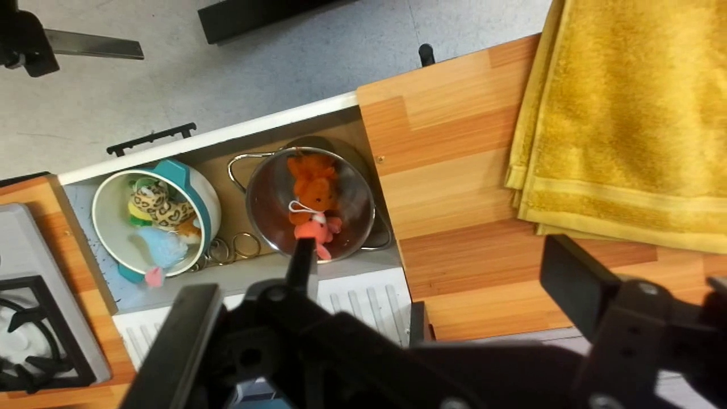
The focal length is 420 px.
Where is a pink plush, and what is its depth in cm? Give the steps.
Pixel: (319, 229)
Edges: (295, 226), (332, 239)
Size in pixels = √((332 − 295)² + (239 − 226)²) = 39 px
Real size ≈ 4.2 cm
Distance = focal length × real size ÷ size in pixels = 420 × 4.2 ÷ 39 = 45.2 cm
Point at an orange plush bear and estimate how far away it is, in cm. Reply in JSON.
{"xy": [311, 168], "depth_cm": 42.4}
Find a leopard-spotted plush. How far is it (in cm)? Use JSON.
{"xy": [170, 212], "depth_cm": 44.6}
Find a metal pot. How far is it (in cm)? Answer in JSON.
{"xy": [268, 191], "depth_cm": 44.2}
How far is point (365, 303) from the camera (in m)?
0.398
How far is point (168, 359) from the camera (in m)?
0.084
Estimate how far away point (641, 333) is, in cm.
8.5
